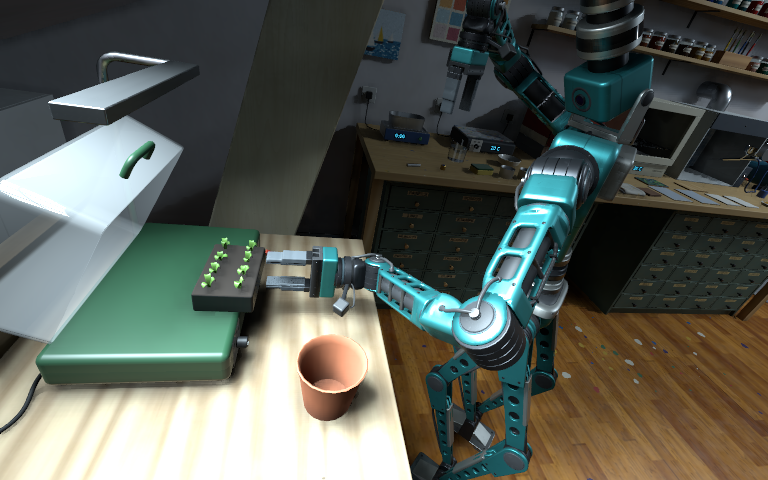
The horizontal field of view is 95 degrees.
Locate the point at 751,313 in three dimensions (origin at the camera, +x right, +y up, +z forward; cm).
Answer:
(265.2, -53.0, 255.7)

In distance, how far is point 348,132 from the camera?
2.133 metres

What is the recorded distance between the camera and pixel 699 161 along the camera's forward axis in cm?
257.4

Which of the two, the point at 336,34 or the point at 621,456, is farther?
the point at 621,456

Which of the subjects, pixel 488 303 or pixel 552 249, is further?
pixel 552 249

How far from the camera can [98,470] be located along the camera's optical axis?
45.9 cm

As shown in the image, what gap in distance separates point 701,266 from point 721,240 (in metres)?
0.199

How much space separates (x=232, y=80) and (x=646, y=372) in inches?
108.75

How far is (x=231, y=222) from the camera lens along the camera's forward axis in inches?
39.97

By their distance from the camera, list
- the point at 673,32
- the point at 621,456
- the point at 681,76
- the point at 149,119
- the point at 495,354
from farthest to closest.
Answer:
the point at 681,76 → the point at 673,32 → the point at 149,119 → the point at 621,456 → the point at 495,354

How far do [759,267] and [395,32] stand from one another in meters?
2.794

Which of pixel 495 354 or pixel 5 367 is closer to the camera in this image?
pixel 495 354

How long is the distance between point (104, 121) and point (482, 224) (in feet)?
5.353

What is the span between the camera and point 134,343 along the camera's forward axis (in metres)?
0.546

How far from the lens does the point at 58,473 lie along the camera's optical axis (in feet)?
1.473

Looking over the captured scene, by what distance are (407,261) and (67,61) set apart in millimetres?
1938

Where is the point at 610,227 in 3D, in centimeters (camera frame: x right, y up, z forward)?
(150.8, 8.3, 235.8)

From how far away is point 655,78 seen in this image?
2267mm

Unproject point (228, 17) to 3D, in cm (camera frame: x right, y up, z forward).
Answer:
(-76.3, 109.2, 173.9)

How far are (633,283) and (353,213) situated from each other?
183.4cm

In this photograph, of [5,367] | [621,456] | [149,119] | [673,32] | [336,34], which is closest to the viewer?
[5,367]

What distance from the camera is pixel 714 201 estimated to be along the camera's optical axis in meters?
1.979

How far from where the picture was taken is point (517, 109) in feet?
7.309
